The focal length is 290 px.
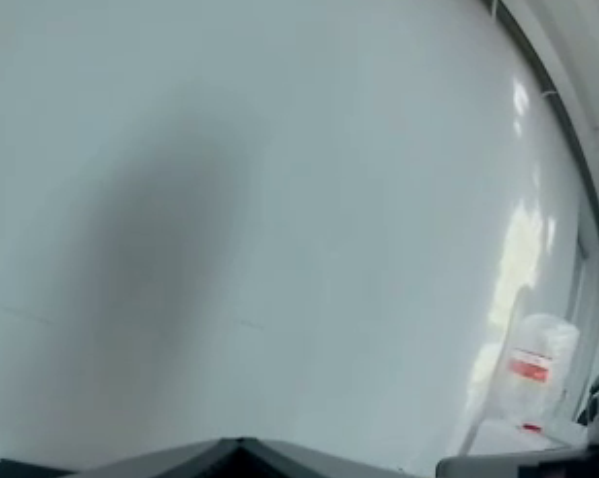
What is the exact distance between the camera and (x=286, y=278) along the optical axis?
1.848ft

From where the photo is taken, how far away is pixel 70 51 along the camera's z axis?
0.37m

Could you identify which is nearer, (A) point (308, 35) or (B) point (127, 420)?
(B) point (127, 420)

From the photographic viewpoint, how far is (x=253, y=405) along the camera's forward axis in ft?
1.69

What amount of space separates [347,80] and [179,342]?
65.9 cm

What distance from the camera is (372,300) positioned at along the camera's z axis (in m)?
0.68

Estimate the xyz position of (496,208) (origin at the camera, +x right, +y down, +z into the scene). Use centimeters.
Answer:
(71.0, -12.9, 102.1)

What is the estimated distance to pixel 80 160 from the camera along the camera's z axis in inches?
15.05

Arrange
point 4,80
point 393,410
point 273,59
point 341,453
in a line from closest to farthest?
point 4,80 → point 273,59 → point 341,453 → point 393,410

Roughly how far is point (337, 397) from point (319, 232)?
38.2cm

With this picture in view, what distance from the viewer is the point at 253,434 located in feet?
1.68

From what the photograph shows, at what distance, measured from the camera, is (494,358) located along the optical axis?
3.484 feet

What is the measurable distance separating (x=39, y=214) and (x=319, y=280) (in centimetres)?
52.1

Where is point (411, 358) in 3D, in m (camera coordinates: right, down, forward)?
(0.319, 0.315, 0.764)

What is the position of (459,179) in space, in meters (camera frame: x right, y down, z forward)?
(0.486, -0.189, 0.886)

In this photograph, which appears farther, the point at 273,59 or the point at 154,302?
the point at 273,59

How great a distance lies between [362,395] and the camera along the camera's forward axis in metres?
0.67

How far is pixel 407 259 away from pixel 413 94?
1.453 feet

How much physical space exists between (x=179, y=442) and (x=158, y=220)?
0.41 m

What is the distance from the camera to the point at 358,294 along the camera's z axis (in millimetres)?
659

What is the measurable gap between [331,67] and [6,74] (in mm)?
625

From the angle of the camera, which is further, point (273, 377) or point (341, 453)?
point (341, 453)

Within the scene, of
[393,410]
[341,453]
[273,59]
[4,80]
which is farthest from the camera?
[393,410]
